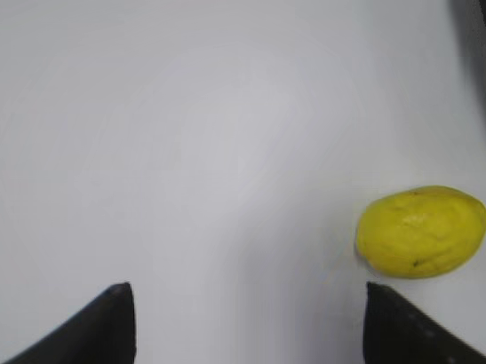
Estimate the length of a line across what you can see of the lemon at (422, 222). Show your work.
Actual size ≈ 6.1 cm
Edge pixels: (422, 186), (422, 278)
Size in pixels = 278 - 186 = 92 px
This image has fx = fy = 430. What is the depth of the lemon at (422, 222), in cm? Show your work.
Distance from the camera = focal length * actual size / size in pixels = 430 * 6.1 / 92 = 28.5 cm
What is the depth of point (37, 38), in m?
0.384
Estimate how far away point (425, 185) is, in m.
0.332
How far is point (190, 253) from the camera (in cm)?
35.9
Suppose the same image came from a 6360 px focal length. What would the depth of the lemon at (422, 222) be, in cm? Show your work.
Distance from the camera = focal length * actual size / size in pixels = 6360 * 6.1 / 92 = 421.7 cm
